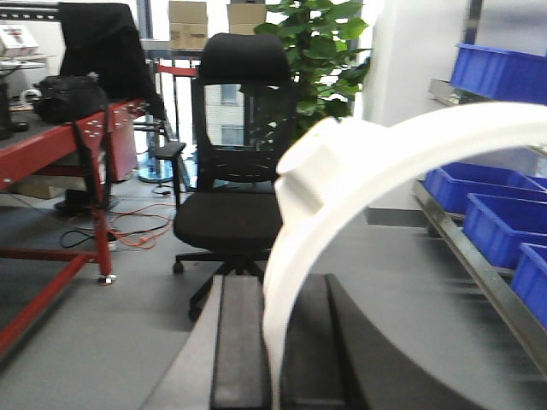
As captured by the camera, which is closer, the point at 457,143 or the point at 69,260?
the point at 457,143

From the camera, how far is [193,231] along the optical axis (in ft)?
5.39

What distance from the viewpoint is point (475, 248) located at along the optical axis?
171.5cm

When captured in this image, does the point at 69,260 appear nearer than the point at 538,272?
No

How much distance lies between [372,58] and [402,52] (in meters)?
0.33

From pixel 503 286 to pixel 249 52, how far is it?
1.37 m

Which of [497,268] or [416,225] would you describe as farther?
[416,225]

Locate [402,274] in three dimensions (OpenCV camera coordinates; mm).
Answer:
(681, 428, 2198)

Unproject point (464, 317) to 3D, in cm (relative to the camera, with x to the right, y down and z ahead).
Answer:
(86.1, 55.7, 188.9)

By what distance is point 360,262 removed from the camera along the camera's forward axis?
7.517 feet

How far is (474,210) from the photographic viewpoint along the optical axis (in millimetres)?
1790

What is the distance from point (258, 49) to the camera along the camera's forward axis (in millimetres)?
1890

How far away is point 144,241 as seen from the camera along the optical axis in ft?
8.10

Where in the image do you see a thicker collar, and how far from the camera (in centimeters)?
[316, 171], 8.6 centimeters

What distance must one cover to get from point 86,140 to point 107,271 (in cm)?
69.9

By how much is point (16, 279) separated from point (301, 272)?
237.9 centimetres

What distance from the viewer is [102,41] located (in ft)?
6.69

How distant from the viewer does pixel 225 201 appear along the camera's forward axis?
1.91 meters
